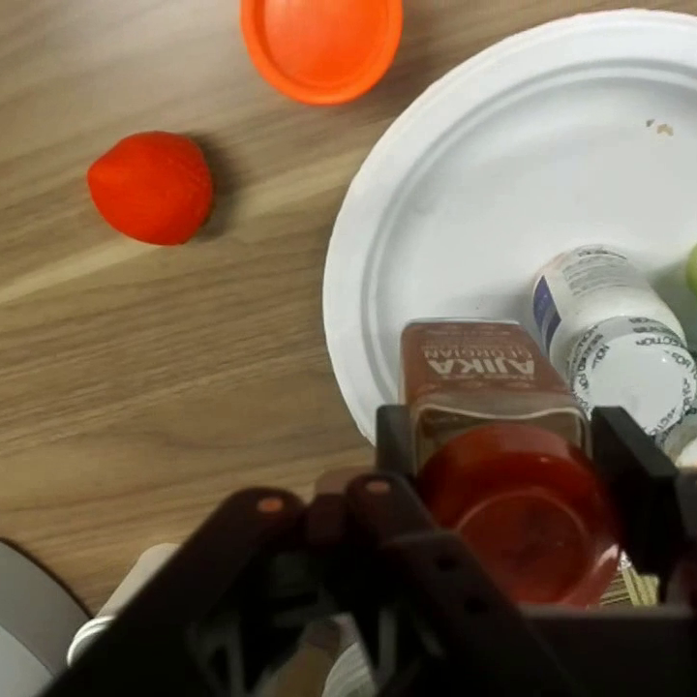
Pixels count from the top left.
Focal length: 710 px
position of the red-capped spice bottle wrt camera, x right, y forward, z up, units centimetres?

(2.7, 14.0, -2.7)

What are the coordinates, in centimetres, of the orange plushie in a camera-centered frame with axes x right, y forward, z up?

(-8.2, 25.9, 6.4)

